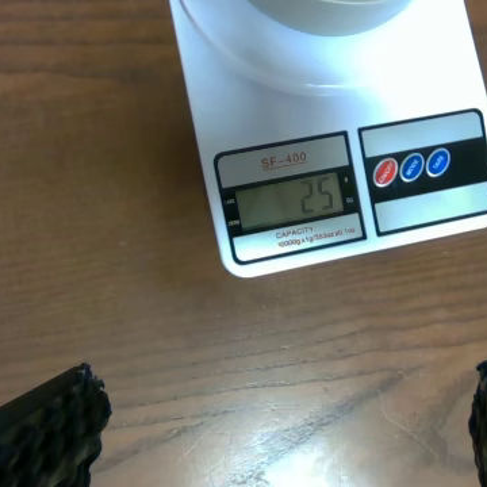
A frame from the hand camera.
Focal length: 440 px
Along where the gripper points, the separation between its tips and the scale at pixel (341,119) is 15.4 cm.
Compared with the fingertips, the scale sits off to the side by 2.5 cm right.
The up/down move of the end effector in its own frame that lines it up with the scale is 3.1 cm up.
